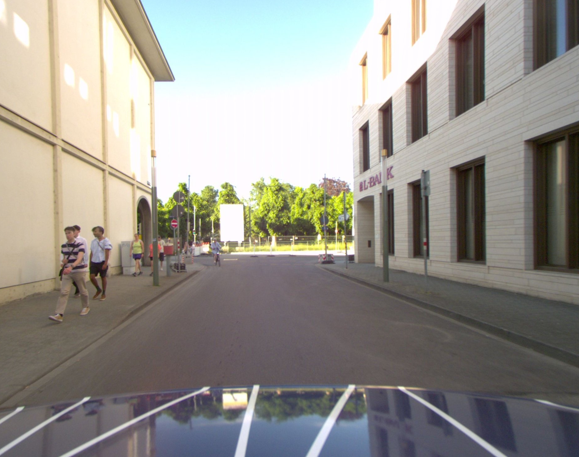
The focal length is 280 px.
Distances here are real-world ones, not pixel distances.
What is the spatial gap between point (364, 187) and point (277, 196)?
1046 inches

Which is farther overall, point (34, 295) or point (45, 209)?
point (45, 209)

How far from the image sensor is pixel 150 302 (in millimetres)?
7069

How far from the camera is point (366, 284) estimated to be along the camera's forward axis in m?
10.4

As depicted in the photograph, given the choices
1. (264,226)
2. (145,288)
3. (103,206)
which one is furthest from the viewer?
(264,226)

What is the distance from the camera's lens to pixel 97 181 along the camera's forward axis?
9556 mm

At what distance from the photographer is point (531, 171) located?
7.31 meters

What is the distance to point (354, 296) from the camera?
28.8ft

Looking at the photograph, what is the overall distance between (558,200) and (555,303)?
7.83 ft

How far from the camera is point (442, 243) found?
393 inches

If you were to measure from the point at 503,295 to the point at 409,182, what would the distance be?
548 centimetres

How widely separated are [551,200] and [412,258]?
5.12 m

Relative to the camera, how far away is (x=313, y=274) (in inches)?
559

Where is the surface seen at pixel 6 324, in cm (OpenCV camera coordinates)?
(-548, 186, 473)

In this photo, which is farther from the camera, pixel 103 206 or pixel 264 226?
pixel 264 226

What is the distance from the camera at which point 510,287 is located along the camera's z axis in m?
7.57

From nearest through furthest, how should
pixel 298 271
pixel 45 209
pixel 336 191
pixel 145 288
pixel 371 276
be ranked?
pixel 45 209, pixel 145 288, pixel 371 276, pixel 298 271, pixel 336 191

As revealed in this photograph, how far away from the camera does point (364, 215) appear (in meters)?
17.3

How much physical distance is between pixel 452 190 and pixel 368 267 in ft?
24.6

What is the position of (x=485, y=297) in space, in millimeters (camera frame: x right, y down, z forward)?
(5110, 1860, 8105)

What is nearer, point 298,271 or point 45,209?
point 45,209

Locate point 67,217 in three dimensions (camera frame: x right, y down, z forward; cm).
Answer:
(-671, -33, 775)

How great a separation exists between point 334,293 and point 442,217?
4414mm
